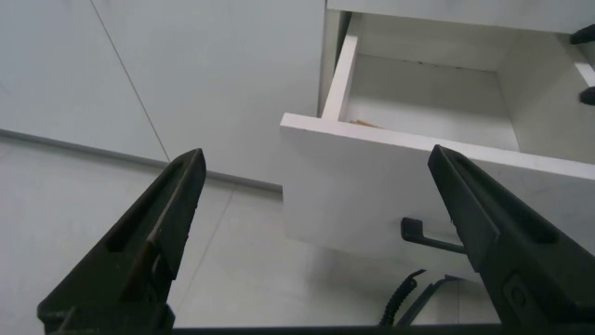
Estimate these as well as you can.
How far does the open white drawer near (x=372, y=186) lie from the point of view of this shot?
308 millimeters.
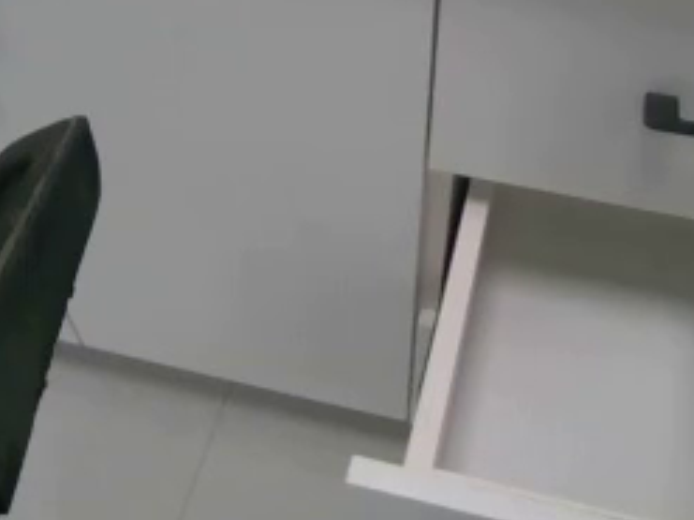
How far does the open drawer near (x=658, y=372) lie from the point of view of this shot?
802 millimeters.
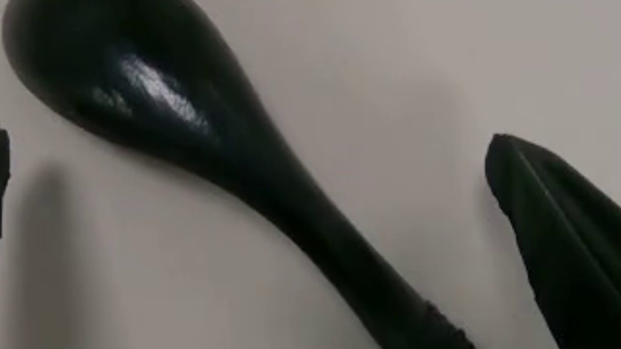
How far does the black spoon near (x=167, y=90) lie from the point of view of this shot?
135 millimeters.
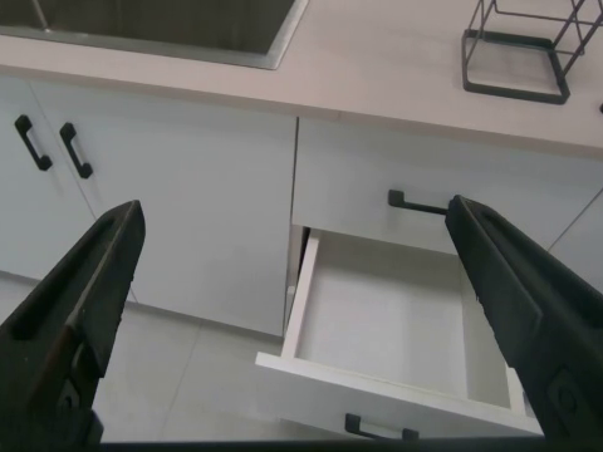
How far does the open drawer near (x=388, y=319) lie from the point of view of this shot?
805 millimeters.
